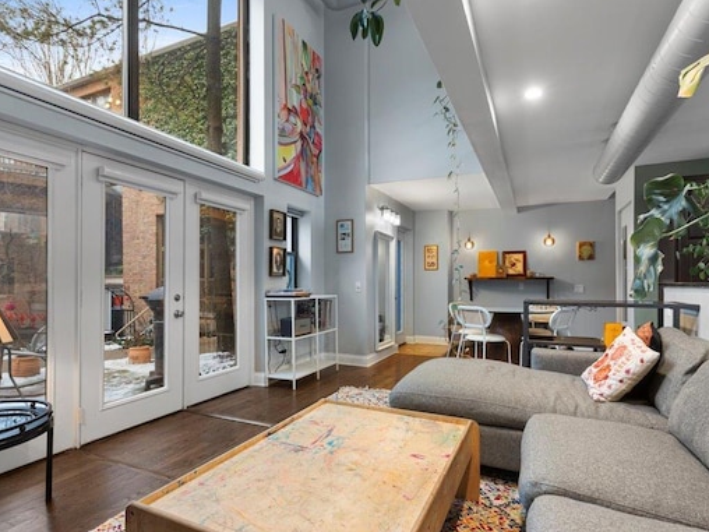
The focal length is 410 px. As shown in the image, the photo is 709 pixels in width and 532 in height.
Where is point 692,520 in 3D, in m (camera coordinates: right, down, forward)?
(1.01, 0.76, 1.27)

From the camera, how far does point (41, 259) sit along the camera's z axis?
254 centimetres

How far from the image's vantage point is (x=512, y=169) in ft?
16.8

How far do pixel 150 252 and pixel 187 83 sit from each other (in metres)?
1.70

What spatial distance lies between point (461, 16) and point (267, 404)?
3311mm

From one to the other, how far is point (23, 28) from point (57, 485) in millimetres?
2773

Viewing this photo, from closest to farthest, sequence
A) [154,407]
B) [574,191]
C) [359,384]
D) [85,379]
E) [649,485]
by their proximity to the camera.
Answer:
[649,485] < [85,379] < [154,407] < [359,384] < [574,191]

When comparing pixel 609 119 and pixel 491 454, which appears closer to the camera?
pixel 491 454

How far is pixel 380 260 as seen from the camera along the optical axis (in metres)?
6.15

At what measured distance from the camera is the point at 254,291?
14.8ft

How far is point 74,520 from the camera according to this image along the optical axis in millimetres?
1898

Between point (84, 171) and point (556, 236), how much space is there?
6.84 metres

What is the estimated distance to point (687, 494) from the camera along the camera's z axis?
4.47ft

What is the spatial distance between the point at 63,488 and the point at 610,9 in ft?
12.6

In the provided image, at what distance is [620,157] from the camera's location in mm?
3719

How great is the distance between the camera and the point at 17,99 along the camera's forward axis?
7.52 ft

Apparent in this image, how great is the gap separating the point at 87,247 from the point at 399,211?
16.0 ft

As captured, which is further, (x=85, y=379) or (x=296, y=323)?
(x=296, y=323)

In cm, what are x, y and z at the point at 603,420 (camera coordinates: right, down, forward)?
(120, 75, 205)

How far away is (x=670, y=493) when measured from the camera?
1.37 meters

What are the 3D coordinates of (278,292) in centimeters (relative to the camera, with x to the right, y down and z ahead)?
(-84, 29, 446)

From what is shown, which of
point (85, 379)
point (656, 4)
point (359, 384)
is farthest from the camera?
point (359, 384)

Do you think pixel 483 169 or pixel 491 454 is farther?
pixel 483 169
